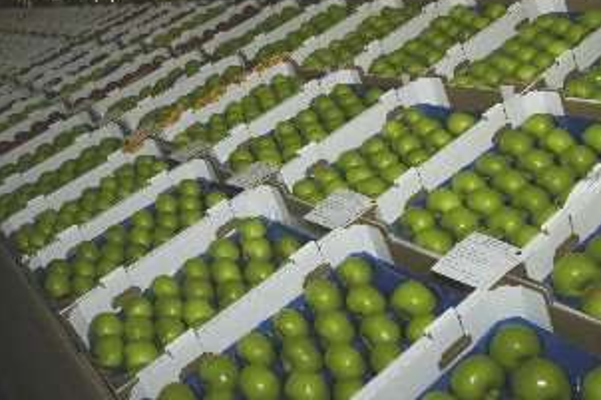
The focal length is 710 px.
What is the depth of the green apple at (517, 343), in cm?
155.8
